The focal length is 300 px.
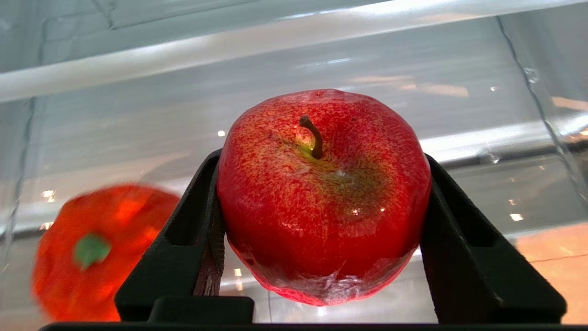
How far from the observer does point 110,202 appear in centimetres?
13.8

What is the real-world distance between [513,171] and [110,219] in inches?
10.88

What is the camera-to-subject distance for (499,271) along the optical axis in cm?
6.9

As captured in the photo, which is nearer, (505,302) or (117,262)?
(505,302)

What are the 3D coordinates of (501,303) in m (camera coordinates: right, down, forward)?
(0.044, 0.029, 0.063)

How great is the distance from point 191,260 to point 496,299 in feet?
0.226

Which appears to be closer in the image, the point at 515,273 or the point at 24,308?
the point at 515,273

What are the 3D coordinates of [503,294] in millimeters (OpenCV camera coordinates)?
(46, 28, 64)

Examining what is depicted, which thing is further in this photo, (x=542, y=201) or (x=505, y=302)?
(x=542, y=201)

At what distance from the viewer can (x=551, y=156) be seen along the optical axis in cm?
23.3

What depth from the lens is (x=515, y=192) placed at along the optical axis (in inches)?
9.02

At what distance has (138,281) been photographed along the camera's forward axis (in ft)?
0.217

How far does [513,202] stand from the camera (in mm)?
228

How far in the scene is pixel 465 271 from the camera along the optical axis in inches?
2.96

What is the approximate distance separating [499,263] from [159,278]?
0.080 m

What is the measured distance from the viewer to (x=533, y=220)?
0.736ft

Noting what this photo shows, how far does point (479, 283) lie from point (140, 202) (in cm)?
13.4

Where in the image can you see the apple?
(321, 193)
